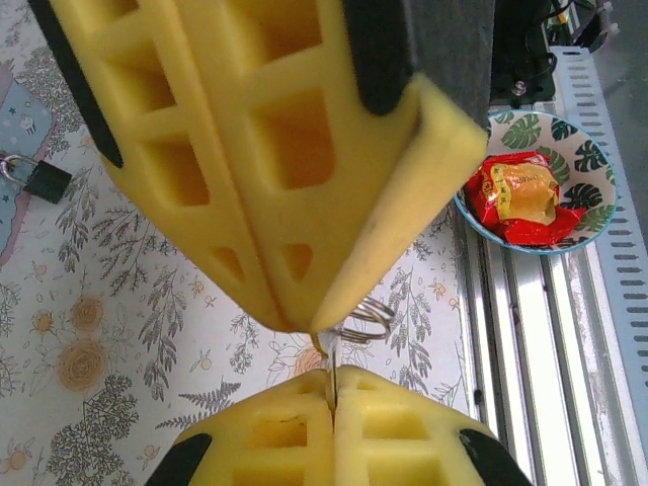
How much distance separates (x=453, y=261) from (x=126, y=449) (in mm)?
297

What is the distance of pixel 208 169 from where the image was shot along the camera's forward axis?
0.166ft

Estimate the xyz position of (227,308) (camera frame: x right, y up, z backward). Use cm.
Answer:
(-8.4, -5.4, -32.9)

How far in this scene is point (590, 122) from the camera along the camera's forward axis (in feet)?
1.21

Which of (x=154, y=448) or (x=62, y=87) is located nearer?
(x=154, y=448)

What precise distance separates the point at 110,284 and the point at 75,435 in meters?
0.12

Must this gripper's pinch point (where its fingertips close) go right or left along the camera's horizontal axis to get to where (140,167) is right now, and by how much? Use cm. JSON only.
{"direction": "left", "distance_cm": 2.9}

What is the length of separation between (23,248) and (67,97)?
170mm

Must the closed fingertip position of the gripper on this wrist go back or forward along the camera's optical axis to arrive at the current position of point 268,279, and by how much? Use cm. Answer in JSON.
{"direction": "back", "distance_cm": 3.9}

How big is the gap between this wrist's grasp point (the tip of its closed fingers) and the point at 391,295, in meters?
0.24

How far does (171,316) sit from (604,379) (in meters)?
0.34

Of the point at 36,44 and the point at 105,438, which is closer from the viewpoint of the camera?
the point at 105,438

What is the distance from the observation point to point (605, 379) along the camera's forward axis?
0.29 m

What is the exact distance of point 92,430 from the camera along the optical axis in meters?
0.30

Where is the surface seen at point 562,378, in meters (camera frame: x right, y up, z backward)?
(0.178, -0.102, -0.295)

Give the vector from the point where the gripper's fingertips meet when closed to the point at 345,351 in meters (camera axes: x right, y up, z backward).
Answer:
(0.013, -0.051, -0.217)

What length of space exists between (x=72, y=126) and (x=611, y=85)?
1.779 ft

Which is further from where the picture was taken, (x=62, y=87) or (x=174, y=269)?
(x=62, y=87)

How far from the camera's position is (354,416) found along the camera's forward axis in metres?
0.07

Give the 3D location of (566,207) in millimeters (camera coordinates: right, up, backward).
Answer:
(192, 29, -315)

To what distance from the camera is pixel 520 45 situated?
386 millimetres

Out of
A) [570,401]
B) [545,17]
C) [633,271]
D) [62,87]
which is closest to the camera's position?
[570,401]

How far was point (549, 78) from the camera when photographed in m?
0.38

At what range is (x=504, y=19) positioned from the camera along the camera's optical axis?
1.216ft

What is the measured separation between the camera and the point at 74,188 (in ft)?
1.24

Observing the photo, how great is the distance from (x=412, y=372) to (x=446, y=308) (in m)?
0.06

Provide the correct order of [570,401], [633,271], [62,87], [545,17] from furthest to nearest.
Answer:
1. [62,87]
2. [545,17]
3. [633,271]
4. [570,401]
